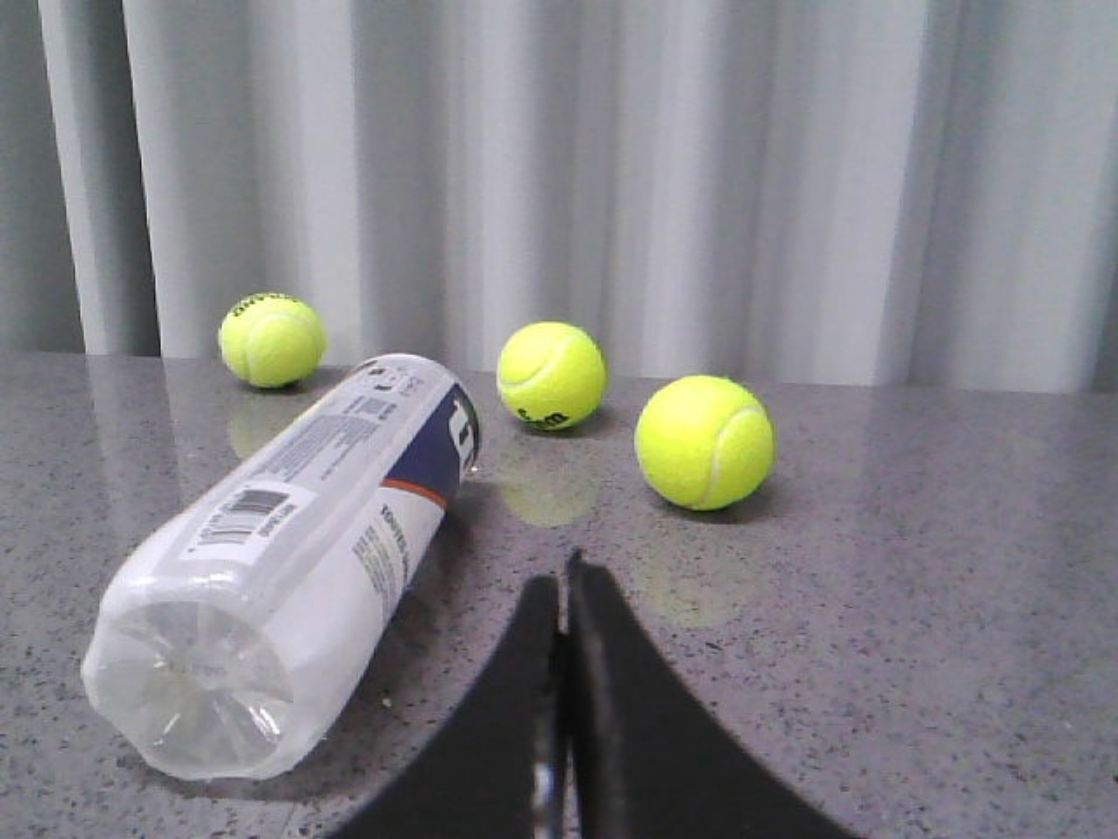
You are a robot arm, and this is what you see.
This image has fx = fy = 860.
Prompt: How wide does the Wilson tennis ball seen at column 549, row 366 measure?
Response: 2.6 inches

Prompt: Depth estimate for the Wilson tennis ball seen at column 549, row 366, please.
Response: 20.1 inches

